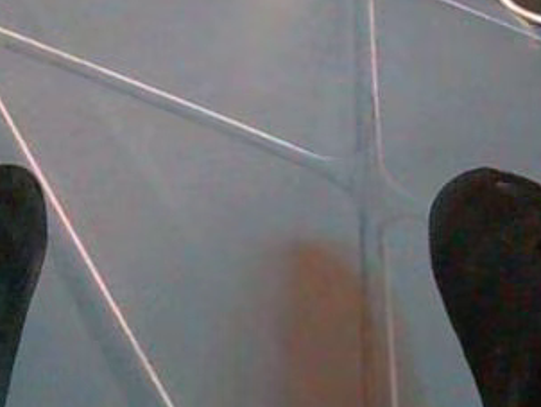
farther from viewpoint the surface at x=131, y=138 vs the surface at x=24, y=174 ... the surface at x=131, y=138
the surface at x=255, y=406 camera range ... 108 mm
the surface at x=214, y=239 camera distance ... 130 mm
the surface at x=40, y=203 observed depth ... 100 mm
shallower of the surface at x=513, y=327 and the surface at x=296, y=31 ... the surface at x=513, y=327
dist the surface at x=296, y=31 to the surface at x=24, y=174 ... 113 mm
